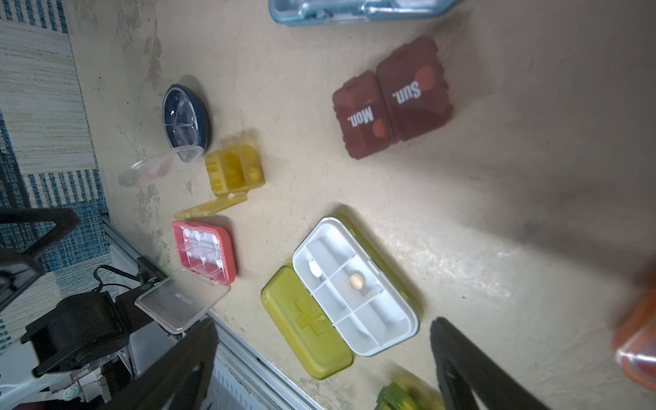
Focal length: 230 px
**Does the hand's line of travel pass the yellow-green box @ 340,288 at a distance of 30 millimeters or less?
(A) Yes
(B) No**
B

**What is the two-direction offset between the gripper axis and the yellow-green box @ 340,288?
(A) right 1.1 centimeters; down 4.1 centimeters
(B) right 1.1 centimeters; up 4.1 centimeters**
A

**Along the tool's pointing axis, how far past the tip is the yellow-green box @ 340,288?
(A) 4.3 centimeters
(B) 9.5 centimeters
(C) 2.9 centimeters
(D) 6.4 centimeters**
D

